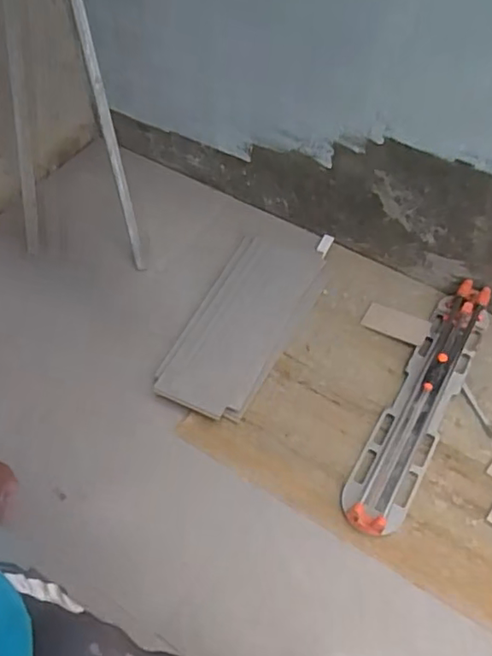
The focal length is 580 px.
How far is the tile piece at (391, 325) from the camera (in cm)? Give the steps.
Edge pixels: (364, 313), (427, 336)
Real size ≈ 18.1 cm
Apparent size = √((427 − 364)² + (336 − 313)²) = 67 px
Distance from the camera = focal length × real size ÷ apparent size = 580 × 18.1 ÷ 67 = 156.7 cm
